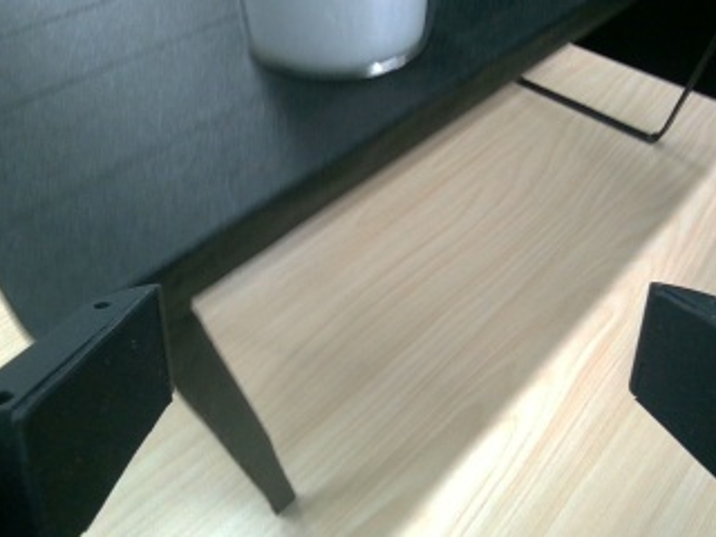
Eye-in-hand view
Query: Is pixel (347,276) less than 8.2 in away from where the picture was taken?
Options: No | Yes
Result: No
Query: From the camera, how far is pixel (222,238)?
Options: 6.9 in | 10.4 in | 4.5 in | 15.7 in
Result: 4.5 in
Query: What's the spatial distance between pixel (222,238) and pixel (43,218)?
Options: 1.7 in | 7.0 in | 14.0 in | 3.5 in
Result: 1.7 in
